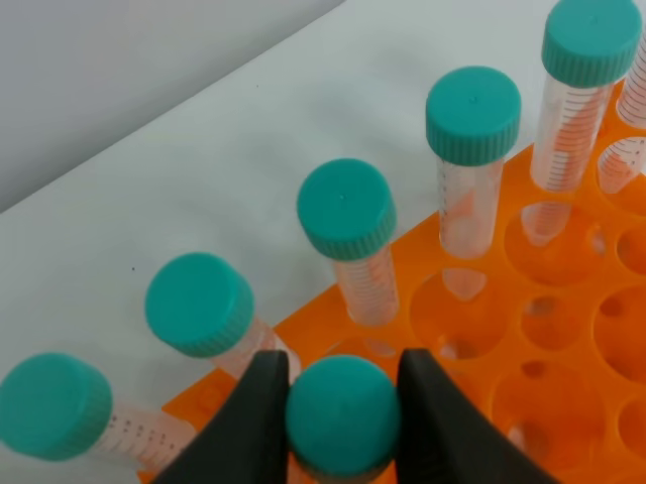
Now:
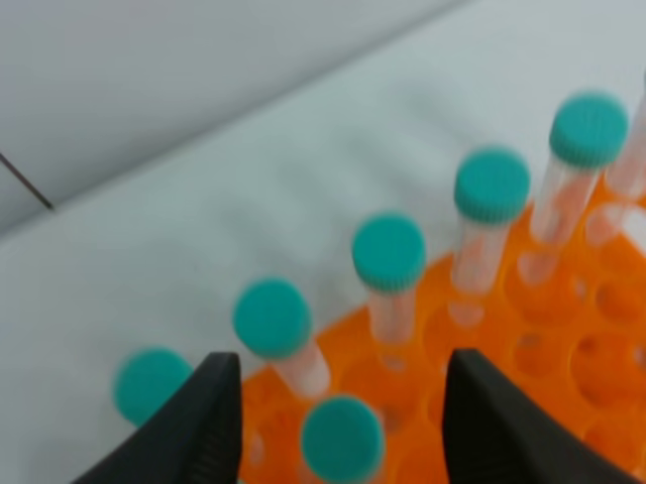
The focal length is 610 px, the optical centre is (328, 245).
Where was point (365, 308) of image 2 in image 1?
[336, 287]
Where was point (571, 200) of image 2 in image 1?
[577, 131]
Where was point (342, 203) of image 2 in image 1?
hidden
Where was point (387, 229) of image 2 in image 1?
[340, 180]
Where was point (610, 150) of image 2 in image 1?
[619, 56]
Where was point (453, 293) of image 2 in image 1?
[444, 260]
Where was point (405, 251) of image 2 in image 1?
[364, 206]
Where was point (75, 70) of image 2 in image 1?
out of view
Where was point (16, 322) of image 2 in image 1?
out of view
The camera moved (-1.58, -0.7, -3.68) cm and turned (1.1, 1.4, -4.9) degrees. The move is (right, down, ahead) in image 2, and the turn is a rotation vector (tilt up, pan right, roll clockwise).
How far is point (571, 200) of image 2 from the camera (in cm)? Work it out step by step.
Match in image 1: (577, 131)
Lens distortion: small
With the camera's turn undone = (577, 131) rotated by (-1.1, -1.4, 4.9) degrees = (567, 165)
Parallax in y = 165 - 200 = -35 px
Pixels from centre = 165 - 245 = -80 px
Depth = (focal length · move down - pixels from centre · move ahead) / parallax = (610 · (-0.7) - (-80) · (-3.68)) / (-35) = (-427 - 294.4) / (-35) = -721.4 / (-35) = 20.6 cm
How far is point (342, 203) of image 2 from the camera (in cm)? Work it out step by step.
Match in image 1: hidden, so can't triangulate
Depth ≈ 31.5 cm
